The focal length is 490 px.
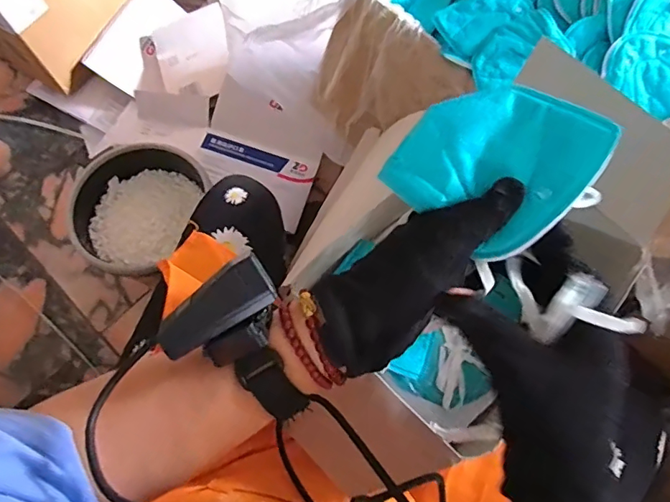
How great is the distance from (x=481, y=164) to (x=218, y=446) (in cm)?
23.9

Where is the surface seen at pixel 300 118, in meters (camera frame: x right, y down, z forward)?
(-0.072, -0.278, 1.031)

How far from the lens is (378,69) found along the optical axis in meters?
0.65

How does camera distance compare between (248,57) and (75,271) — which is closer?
(248,57)

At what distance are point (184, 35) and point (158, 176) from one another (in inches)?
17.04

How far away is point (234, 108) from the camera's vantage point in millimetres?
1037

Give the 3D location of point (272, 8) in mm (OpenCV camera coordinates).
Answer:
(-96, -370, 754)

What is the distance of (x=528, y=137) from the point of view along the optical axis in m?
0.31

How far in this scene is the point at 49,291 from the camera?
1.02 metres

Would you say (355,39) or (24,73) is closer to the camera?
(355,39)

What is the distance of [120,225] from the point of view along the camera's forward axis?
34.08 inches

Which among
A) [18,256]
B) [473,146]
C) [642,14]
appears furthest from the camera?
[18,256]

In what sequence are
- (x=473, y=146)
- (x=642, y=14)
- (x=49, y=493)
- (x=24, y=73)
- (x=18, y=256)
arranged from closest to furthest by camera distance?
(x=49, y=493), (x=473, y=146), (x=642, y=14), (x=18, y=256), (x=24, y=73)

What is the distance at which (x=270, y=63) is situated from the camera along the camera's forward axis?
2.311ft

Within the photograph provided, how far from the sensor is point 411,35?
0.62m

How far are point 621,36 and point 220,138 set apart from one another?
2.479ft

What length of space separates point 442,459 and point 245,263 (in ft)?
0.72

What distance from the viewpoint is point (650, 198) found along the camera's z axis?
425 mm

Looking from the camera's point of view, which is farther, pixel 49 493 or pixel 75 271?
pixel 75 271

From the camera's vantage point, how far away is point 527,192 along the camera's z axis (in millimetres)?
308

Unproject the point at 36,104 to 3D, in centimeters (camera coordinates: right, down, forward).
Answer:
(-71.5, -35.1, 117.6)

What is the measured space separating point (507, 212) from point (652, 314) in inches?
13.91

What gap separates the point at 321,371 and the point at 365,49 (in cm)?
49.7
